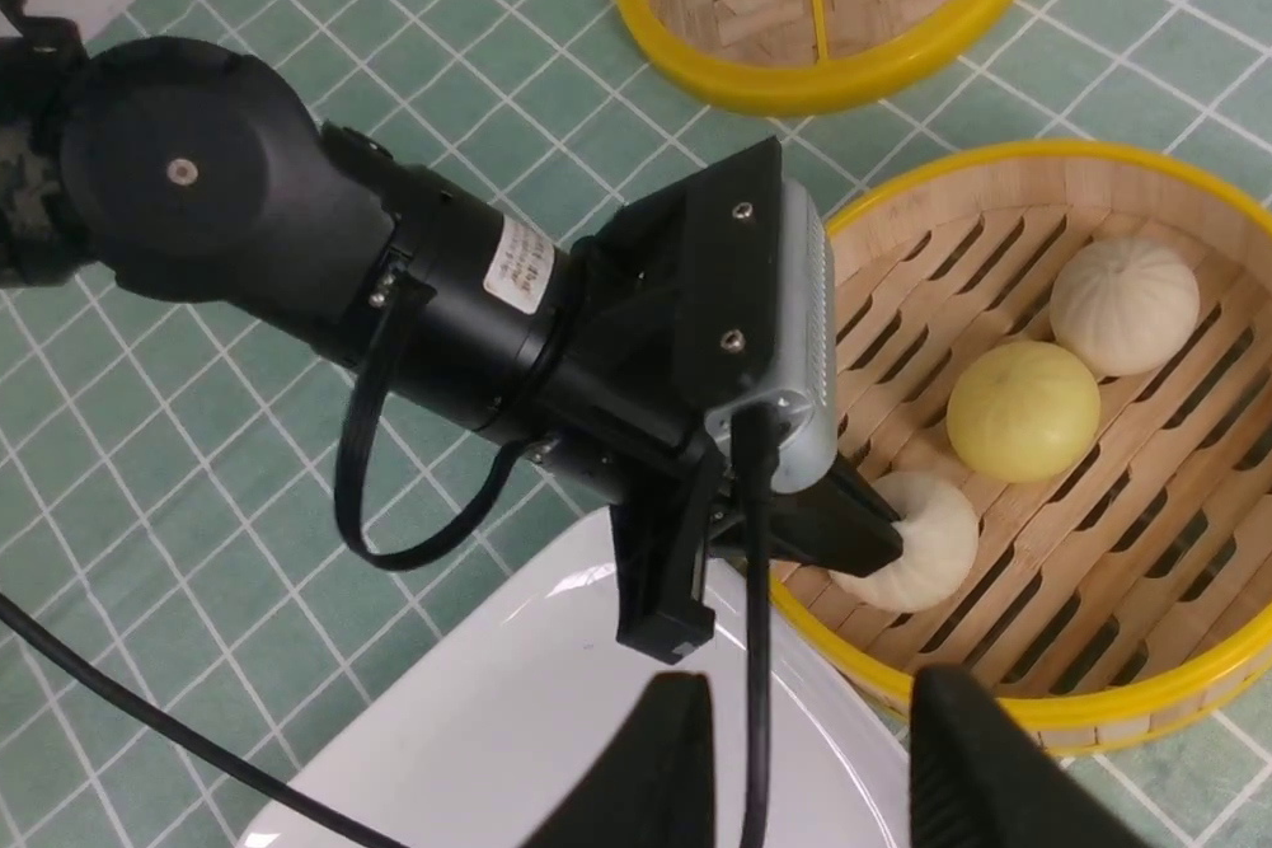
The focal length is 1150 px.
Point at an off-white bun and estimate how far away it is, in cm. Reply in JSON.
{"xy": [919, 580], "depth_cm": 40.5}
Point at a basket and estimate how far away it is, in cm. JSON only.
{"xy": [778, 46], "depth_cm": 56.4}
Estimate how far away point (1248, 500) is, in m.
0.409
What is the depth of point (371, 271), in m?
0.269
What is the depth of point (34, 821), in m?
0.519
